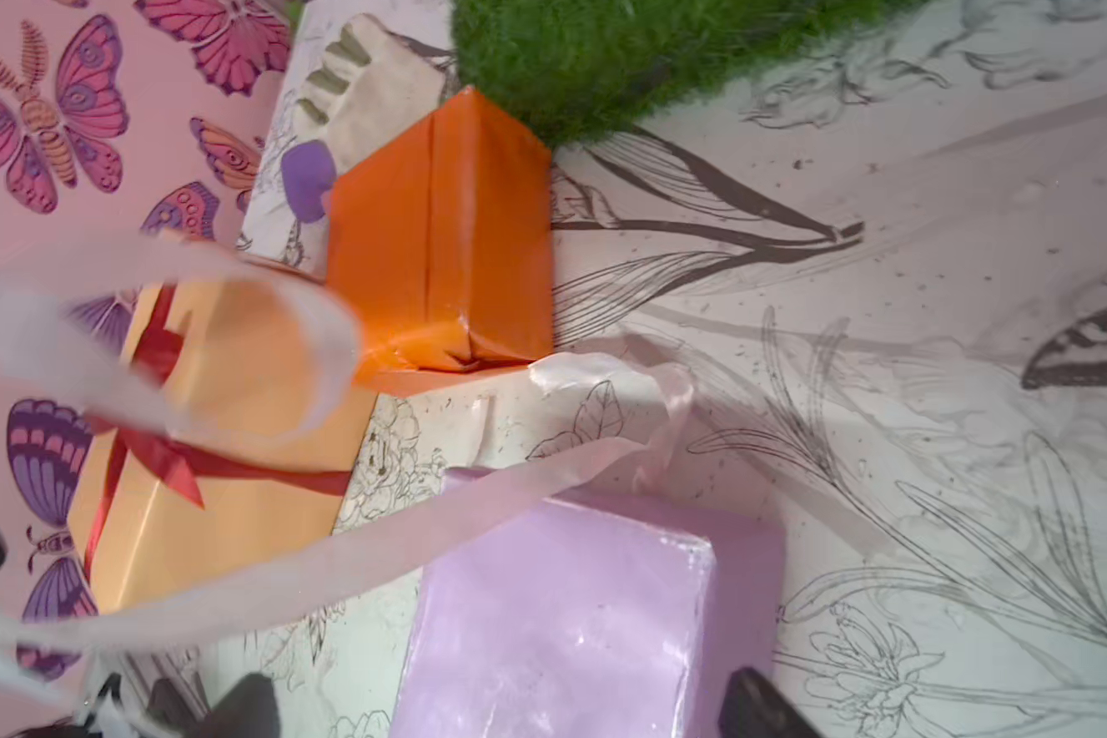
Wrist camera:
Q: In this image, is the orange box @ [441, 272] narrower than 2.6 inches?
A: no
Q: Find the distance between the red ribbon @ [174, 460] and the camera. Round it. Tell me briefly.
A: It's roughly 13 inches from the lens.
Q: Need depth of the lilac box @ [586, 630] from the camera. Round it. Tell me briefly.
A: Around 8 inches.
